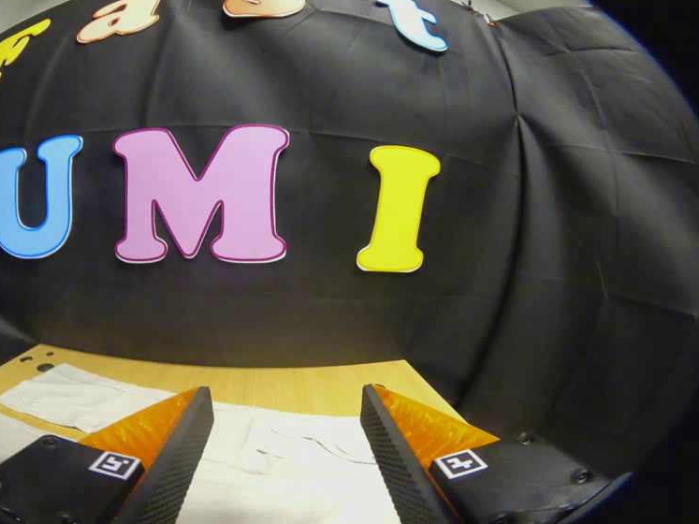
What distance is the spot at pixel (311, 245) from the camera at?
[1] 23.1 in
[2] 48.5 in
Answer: [1] 23.1 in
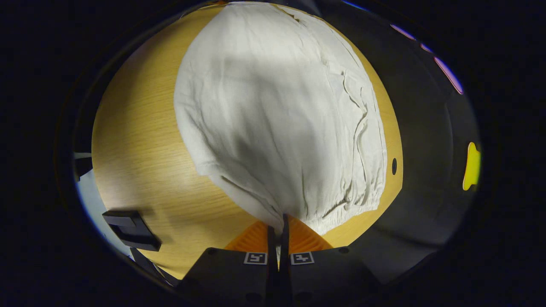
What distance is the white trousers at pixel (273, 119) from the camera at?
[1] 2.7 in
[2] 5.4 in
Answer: [2] 5.4 in
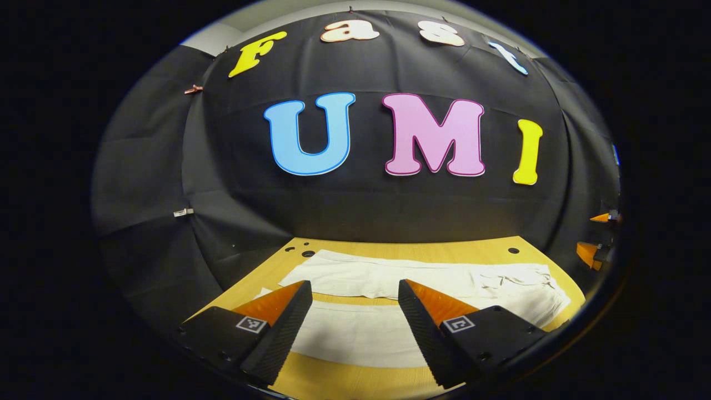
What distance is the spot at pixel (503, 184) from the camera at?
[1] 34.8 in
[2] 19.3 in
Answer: [2] 19.3 in
